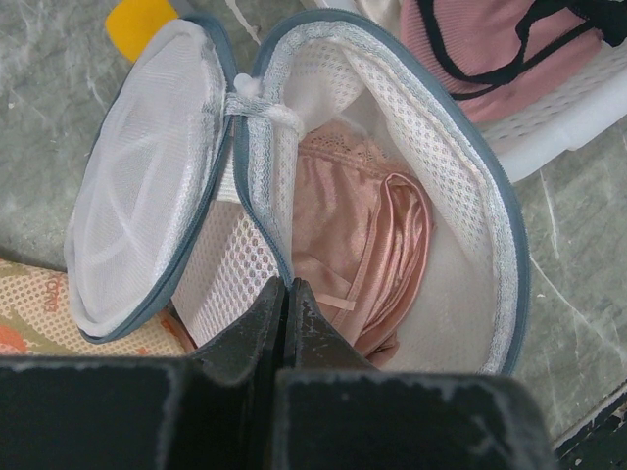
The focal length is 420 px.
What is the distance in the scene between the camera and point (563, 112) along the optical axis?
20.5 centimetres

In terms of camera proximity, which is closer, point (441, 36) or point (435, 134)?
point (435, 134)

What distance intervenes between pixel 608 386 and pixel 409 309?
7.59 inches

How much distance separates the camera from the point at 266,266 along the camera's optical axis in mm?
150

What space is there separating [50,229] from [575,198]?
0.364m

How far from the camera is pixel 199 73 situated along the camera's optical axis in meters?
0.163

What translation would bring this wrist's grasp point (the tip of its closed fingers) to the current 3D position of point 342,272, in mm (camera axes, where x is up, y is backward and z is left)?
(-4, -107, -25)

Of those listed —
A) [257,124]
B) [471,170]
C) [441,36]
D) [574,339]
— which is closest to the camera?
[257,124]

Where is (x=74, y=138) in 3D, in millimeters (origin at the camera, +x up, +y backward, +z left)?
(62, -267, 152)

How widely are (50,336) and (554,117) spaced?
286 millimetres

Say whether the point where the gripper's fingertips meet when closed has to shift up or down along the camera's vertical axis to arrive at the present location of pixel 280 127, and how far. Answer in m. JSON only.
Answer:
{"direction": "up", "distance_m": 0.058}

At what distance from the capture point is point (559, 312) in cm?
30.7

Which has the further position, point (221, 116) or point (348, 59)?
point (348, 59)

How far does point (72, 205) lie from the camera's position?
0.265 m

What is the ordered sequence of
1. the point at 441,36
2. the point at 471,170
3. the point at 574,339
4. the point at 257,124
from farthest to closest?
1. the point at 574,339
2. the point at 441,36
3. the point at 471,170
4. the point at 257,124

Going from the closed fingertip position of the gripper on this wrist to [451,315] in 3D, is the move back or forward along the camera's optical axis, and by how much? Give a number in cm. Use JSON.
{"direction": "forward", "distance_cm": 5.6}

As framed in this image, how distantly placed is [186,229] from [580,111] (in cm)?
18.8

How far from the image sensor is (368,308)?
24.1cm

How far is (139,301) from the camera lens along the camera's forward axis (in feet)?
0.543

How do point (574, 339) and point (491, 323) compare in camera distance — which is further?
point (574, 339)

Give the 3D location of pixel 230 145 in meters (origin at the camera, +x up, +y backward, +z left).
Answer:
(0.033, -0.155, 0.030)

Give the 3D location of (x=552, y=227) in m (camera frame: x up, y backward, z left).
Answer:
(0.005, -0.309, -0.175)

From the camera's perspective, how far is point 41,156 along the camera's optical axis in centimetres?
26.3

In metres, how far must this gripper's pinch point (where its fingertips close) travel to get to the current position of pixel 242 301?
0.023

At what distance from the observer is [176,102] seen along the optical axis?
0.169m

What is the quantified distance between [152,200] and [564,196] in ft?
0.950

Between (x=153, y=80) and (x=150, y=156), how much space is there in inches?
1.54
